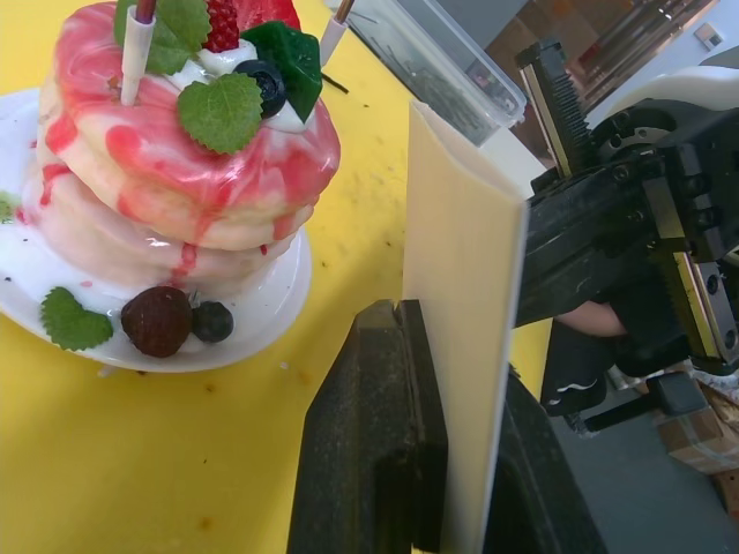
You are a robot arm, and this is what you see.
Question: Has the point at (181, 516) got more than 7cm of space between it and the camera? Format: JSON
Answer: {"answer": true}

Question: Which has the lower depth value, the point at (139, 107) or the point at (681, 214)? Format: JSON
Answer: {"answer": "point at (139, 107)"}

Question: Give me the depth of the point at (419, 379). (Unit: centimetres) No need to be exact. Format: JSON
Answer: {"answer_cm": 6}

Question: Report the depth value at the point at (597, 182). (Unit: centimetres) No need to be exact. Format: JSON
Answer: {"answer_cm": 12}

Question: For this image, determine the depth of the point at (207, 301). (Unit: centimetres) No need to be exact. Format: JSON
Answer: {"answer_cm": 13}

